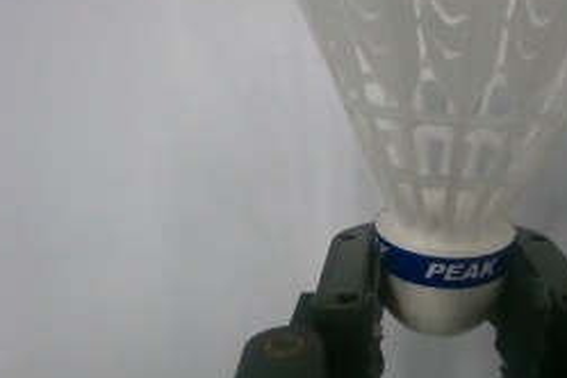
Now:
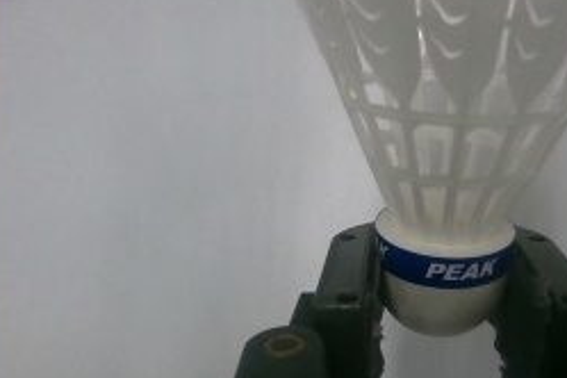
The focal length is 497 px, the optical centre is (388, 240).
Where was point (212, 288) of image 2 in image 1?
[64, 208]
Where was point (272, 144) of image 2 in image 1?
[109, 18]
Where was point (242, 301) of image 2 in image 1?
[104, 221]
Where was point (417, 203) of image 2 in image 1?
moved
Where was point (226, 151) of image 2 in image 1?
[52, 33]
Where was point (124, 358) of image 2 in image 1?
out of view
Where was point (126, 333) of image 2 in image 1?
out of view
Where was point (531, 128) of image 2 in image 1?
on the gripper
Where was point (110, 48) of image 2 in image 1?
out of view
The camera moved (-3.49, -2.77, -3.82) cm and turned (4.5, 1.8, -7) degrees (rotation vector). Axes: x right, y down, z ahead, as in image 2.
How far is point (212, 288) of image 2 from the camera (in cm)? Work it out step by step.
Match in image 1: (64, 208)
Lens distortion: small
Corrected for the turn = (64, 208) rotated by (-4.5, -1.8, 7) degrees = (47, 206)
Parallax in x = 47 − 212 = -165 px
Pixels from centre = 47 − 388 = -341 px
Depth = (focal length × move right − pixels from centre × move ahead) / parallax = (497 × (-3.49) − (-341) × (-3.82)) / (-165) = (-1734.53 − 1302.62) / (-165) = -3037.15 / (-165) = 18.4 cm
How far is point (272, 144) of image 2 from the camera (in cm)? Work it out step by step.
Match in image 1: (109, 18)
Lens distortion: small
Corrected for the turn = (109, 18) rotated by (-4.5, -1.8, 7) degrees = (125, 28)
Parallax in x = 125 − 272 = -147 px
Pixels from centre = 125 − 388 = -263 px
Depth = (focal length × move right − pixels from centre × move ahead) / parallax = (497 × (-3.49) − (-263) × (-3.82)) / (-147) = (-1734.53 − 1004.66) / (-147) = -2739.19 / (-147) = 18.6 cm
